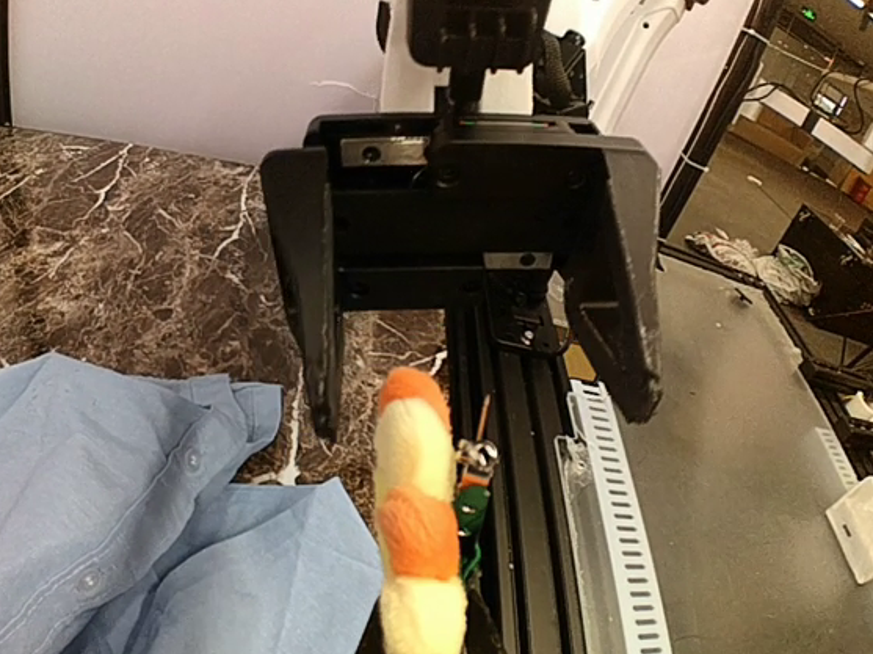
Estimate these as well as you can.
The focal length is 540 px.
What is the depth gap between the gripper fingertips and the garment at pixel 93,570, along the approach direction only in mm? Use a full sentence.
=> The approach-axis offset between the TCP and the garment at pixel 93,570 is 55 mm.
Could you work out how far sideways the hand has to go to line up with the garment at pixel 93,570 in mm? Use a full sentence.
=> To be in line with the garment at pixel 93,570, the fingertips should slide 122 mm to the left.
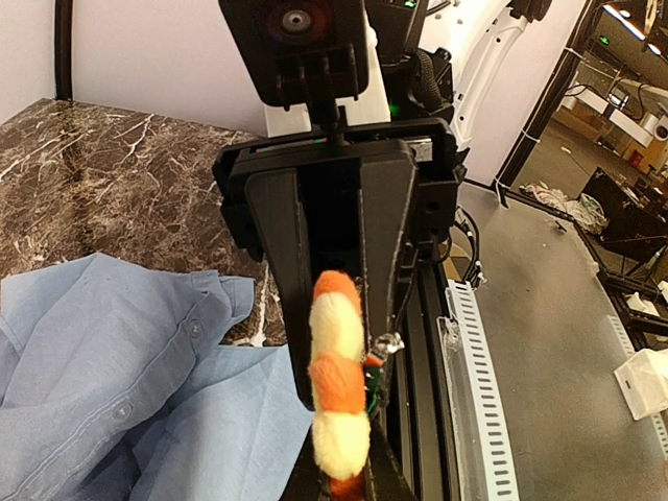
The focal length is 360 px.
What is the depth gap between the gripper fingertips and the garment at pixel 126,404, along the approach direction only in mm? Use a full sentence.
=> The approach-axis offset between the TCP and the garment at pixel 126,404 is 52 mm.
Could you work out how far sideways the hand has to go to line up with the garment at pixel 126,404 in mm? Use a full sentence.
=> To be in line with the garment at pixel 126,404, the fingertips should slide 114 mm to the left.
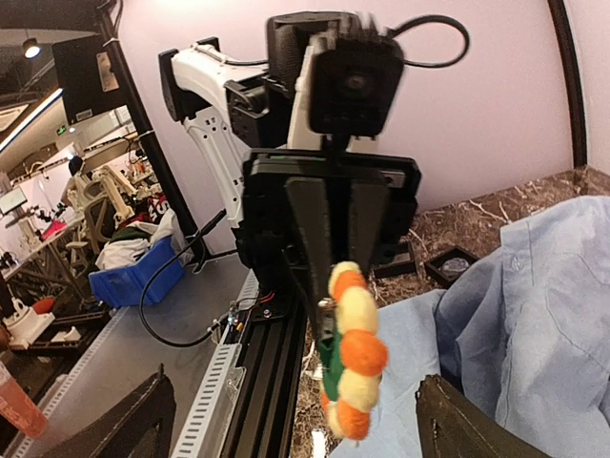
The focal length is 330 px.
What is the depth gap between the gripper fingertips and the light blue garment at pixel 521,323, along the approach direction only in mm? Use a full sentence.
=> The approach-axis offset between the TCP and the light blue garment at pixel 521,323 is 82 mm.
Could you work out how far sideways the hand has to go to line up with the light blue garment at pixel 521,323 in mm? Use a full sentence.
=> To be in line with the light blue garment at pixel 521,323, the fingertips should slide 163 mm to the right.
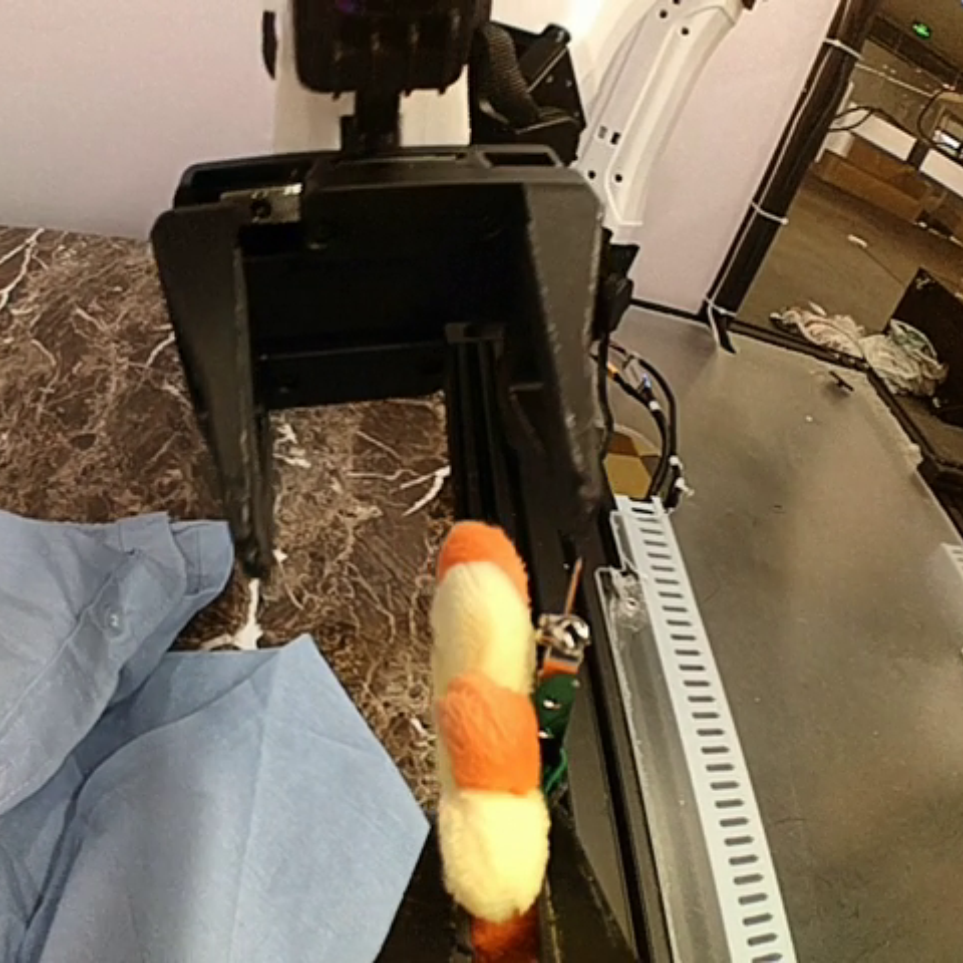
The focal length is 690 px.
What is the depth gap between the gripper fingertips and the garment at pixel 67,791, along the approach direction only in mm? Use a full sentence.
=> The approach-axis offset between the TCP and the garment at pixel 67,791 is 88 mm.
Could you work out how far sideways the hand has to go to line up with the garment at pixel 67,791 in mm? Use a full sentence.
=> To be in line with the garment at pixel 67,791, the fingertips should slide 161 mm to the left.
